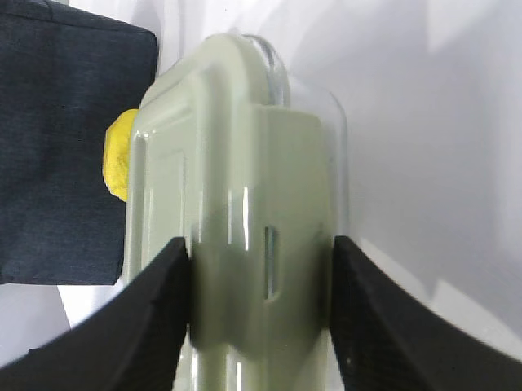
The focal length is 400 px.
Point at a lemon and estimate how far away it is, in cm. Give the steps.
Location: (119, 155)
Edge pixels: (113, 194), (123, 112)
Span in the image = √((123 - 113)² + (194 - 112)²) = 83 px
Physical span ≈ 5.9 cm
Depth = focal length · physical span / span in the image = 400 · 5.9 / 83 = 28.4 cm
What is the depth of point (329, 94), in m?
0.170
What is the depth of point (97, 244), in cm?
35.8
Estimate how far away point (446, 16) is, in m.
0.130
